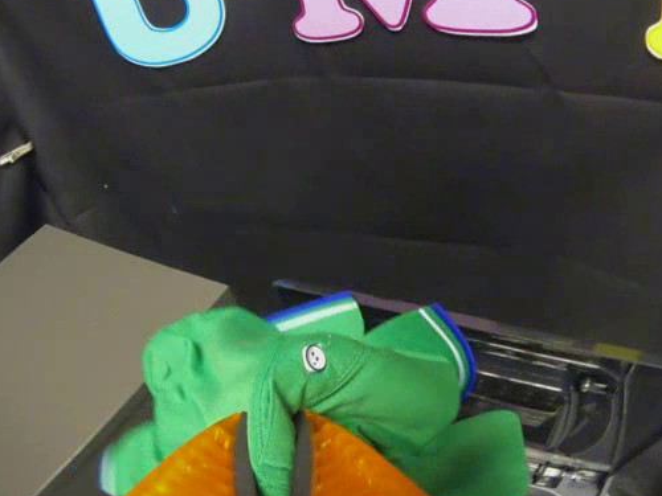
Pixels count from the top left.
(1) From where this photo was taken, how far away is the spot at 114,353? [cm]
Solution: 33.1 cm
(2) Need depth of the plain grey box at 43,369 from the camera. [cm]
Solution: 31.9 cm
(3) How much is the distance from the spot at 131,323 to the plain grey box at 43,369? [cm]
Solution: 10.8 cm
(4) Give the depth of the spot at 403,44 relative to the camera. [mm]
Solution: 518 mm
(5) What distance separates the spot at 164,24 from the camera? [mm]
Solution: 616 mm
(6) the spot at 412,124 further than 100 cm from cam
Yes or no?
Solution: No
